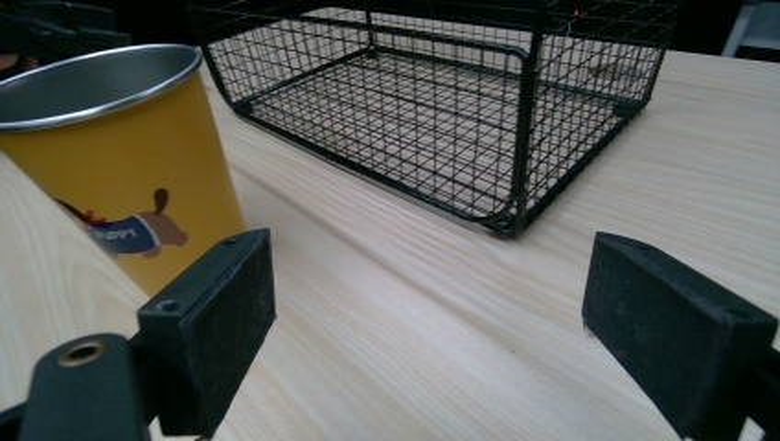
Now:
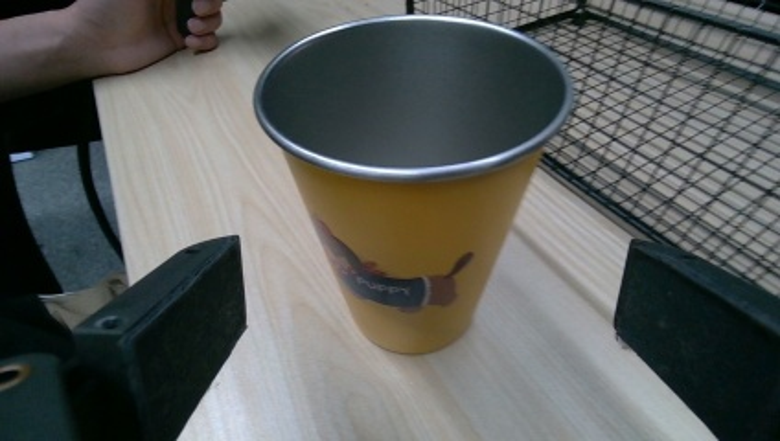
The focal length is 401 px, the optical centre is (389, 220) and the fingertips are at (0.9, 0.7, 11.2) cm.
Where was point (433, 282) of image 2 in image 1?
[147, 219]
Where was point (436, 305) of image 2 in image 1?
[171, 245]
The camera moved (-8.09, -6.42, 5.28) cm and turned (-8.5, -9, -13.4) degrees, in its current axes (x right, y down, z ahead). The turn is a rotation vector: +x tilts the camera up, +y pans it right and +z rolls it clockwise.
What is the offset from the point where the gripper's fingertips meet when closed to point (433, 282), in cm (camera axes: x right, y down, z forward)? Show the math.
Match in image 1: (147, 219)
Lens distortion: small
Without the rotation = (147, 219) rotated by (8.5, 9, 13.4) degrees = (235, 116)
Shift in x = 235 - 433 = -198 px
Pixels from centre = 235 - 389 = -154 px
Depth = (focal length * move right - pixels from centre * move ahead) / shift = (401 * (-8.09) - (-154) * 5.28) / (-198) = (-3244.09 - (-813.12)) / (-198) = -2430.97 / (-198) = 12.3 cm
Right of the camera = (x - centre x) * depth / focal length = (433 - 389) * 12.3 / 401 = 1.3 cm
Down from the camera = (y - centre y) * depth / focal length = (282 - 220) * 12.3 / 401 = 1.9 cm
From the fingertips = (right, down, depth) - fingertips = (1.3, 1.9, 12.3) - (0.9, 0.7, 11.2) = (0.4, 1.2, 1.1) cm
Is that point where the fingertips would close? maybe
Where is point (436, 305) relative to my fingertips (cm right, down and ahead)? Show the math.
Match in image 1: (171, 245)
Lens distortion: small
Without the rotation = (171, 245) rotated by (8.5, 9, 13.4) degrees = (251, 145)
Shift in x = 251 - 436 = -185 px
Pixels from centre = 251 - 389 = -138 px
Depth = (focal length * move right - pixels from centre * move ahead) / shift = (401 * (-8.09) - (-138) * 5.28) / (-185) = (-3244.09 - (-728.64)) / (-185) = -2515.45 / (-185) = 13.6 cm
Right of the camera = (x - centre x) * depth / focal length = (436 - 389) * 13.6 / 401 = 1.6 cm
Down from the camera = (y - centre y) * depth / focal length = (305 - 220) * 13.6 / 401 = 2.9 cm
From the fingertips = (right, down, depth) - fingertips = (1.6, 2.9, 13.6) - (0.9, 0.7, 11.2) = (0.7, 2.2, 2.4) cm
Is that point where the fingertips would close? no
